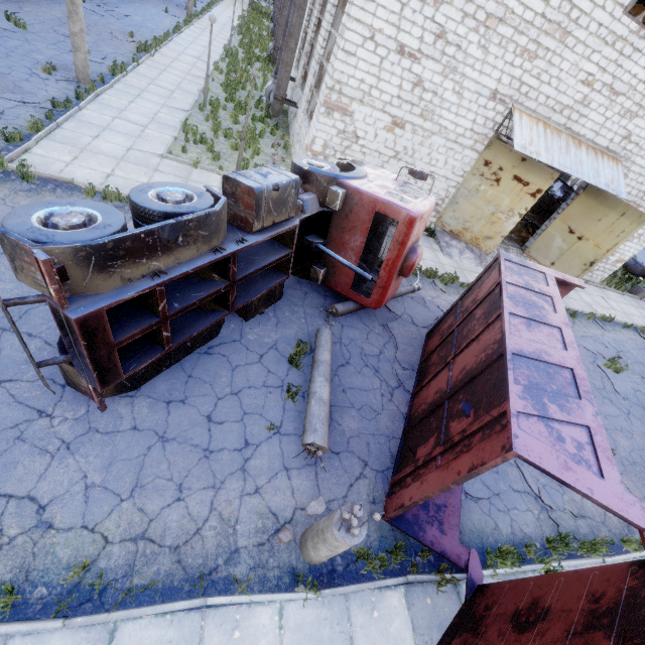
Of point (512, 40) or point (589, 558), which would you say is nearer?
point (589, 558)

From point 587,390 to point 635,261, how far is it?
76.4 ft

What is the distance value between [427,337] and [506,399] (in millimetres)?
5367

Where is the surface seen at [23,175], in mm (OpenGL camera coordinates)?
(-7420, 3641, -8008)

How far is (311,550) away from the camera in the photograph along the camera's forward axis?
456 centimetres

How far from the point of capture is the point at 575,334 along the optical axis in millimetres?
13328

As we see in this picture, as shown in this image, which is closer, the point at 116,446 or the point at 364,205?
the point at 116,446

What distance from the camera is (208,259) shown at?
522 centimetres

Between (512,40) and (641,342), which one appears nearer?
(512,40)

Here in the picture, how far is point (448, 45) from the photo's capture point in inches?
396

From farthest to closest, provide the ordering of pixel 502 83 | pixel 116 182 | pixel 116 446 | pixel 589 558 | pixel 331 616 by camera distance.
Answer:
pixel 502 83
pixel 116 182
pixel 589 558
pixel 116 446
pixel 331 616

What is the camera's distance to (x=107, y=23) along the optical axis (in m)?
19.0

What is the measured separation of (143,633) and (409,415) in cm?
555

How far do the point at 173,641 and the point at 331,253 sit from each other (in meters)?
6.91

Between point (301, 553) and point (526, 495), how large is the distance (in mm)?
5305

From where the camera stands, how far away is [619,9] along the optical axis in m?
9.84

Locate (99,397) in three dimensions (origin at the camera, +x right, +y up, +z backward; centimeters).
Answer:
(-339, -114, -490)

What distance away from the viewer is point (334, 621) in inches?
178

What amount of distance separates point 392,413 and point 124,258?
5940 millimetres

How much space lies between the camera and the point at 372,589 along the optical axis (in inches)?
194

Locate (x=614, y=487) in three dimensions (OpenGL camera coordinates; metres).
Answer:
(3.34, -1.89, -3.69)

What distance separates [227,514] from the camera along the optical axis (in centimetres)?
491

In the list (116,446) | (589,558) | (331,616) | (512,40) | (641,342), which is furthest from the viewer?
(641,342)
